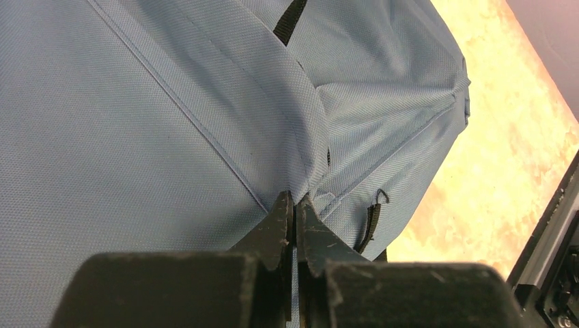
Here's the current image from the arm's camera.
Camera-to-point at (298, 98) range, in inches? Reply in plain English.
The camera depth at the point at (298, 98) is 6.1 in.

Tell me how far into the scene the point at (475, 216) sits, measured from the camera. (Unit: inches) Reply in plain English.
The point at (475, 216) is at a depth of 13.8 in.

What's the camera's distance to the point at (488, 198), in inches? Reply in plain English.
The z-distance from the camera to the point at (488, 198) is 14.4 in.

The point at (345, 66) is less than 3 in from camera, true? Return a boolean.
False

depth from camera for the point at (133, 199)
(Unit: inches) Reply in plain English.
The image puts the point at (133, 199) at a depth of 5.8 in.

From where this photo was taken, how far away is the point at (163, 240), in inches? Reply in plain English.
Measured from the camera, the point at (163, 240) is 5.8 in away.

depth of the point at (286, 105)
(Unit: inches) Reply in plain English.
In this image, the depth of the point at (286, 105) is roughly 6.3 in.

